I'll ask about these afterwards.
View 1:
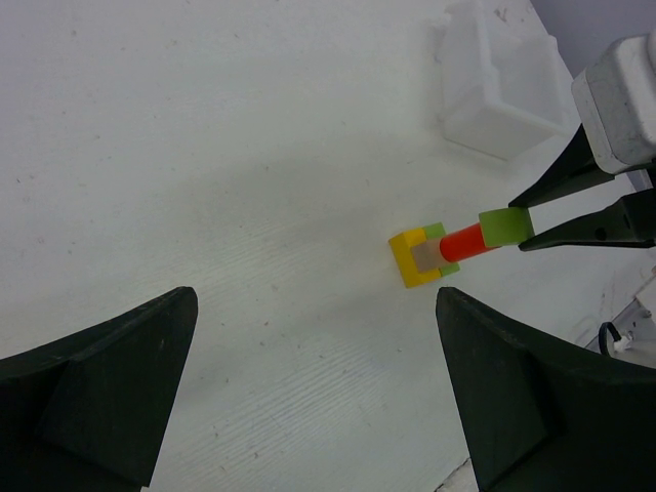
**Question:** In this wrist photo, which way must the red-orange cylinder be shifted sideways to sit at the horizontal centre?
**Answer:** Left.

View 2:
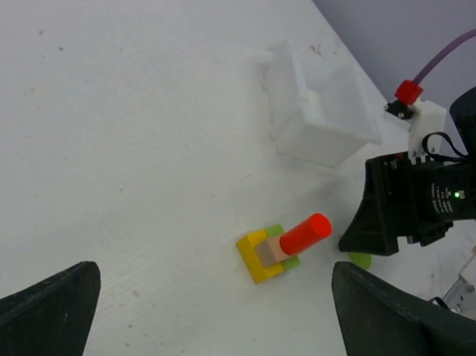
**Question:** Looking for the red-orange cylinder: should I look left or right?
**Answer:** Right.

